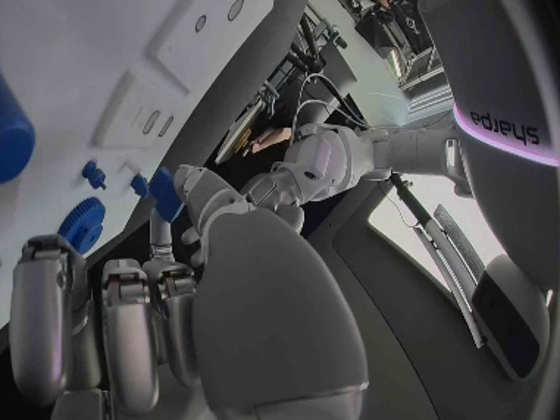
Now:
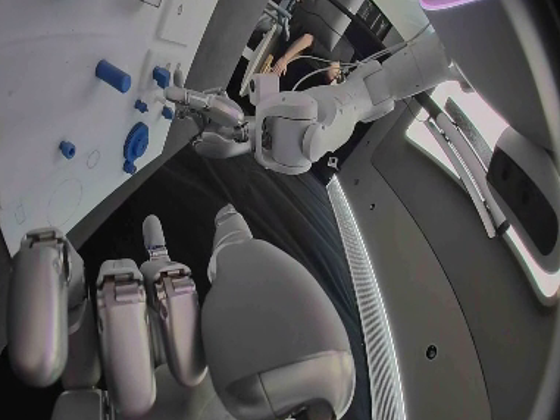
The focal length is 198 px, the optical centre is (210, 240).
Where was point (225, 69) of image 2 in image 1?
[213, 139]
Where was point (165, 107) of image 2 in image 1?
[137, 177]
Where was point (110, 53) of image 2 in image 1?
[17, 35]
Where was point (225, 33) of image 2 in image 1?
[229, 95]
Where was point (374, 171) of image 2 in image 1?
[334, 254]
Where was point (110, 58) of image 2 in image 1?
[15, 48]
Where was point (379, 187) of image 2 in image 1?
[340, 271]
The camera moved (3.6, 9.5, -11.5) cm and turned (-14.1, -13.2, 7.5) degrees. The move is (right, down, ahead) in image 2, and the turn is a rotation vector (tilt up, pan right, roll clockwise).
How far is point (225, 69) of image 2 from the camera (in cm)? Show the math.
In image 1: (213, 139)
Lens distortion: too large to triangulate
Depth ≈ 56.5 cm
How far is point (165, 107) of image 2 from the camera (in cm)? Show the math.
In image 1: (137, 177)
Lens distortion: too large to triangulate
Depth ≈ 34.1 cm
